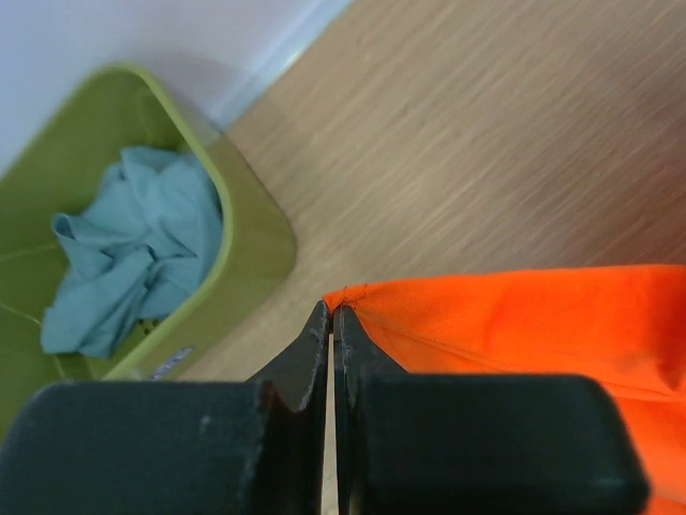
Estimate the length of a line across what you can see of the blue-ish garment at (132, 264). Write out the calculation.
True span ≈ 23.3 cm
Endpoints: (126, 334), (144, 147)
Span in the image = √((144 - 126)² + (334 - 147)²) = 188 px
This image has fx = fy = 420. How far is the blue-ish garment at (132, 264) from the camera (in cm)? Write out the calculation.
Depth = focal length × true span / span in the image = 420 × 23.3 / 188 = 52.1 cm
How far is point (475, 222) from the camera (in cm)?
44.7
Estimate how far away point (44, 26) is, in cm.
37.8
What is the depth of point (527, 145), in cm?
43.7
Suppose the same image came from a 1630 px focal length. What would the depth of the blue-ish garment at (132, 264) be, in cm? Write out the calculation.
Depth = focal length × true span / span in the image = 1630 × 23.3 / 188 = 202.0 cm
